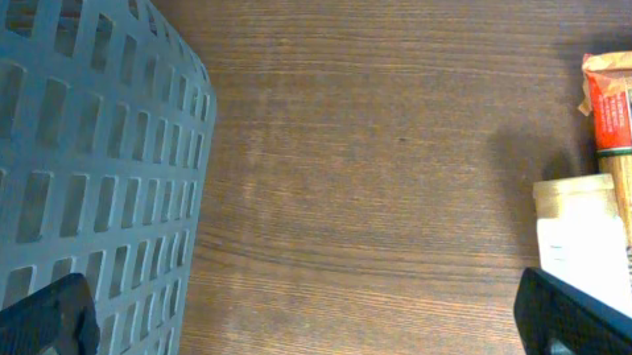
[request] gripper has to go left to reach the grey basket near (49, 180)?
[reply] yes
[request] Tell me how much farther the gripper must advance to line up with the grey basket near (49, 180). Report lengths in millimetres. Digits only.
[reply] 75
